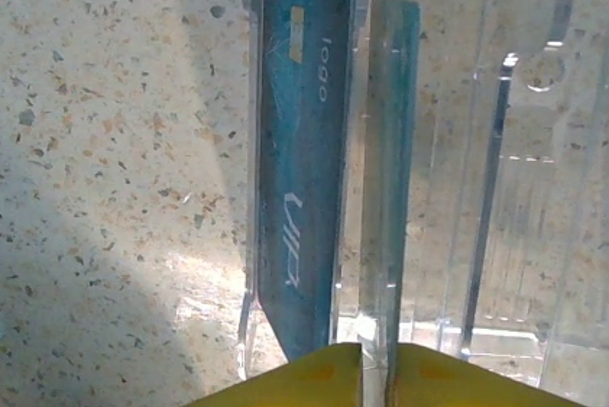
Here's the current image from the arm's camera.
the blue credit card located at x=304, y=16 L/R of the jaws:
Left.
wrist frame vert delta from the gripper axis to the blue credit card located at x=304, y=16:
Up by 0.049m.
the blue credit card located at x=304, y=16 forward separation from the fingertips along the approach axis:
0.043m.
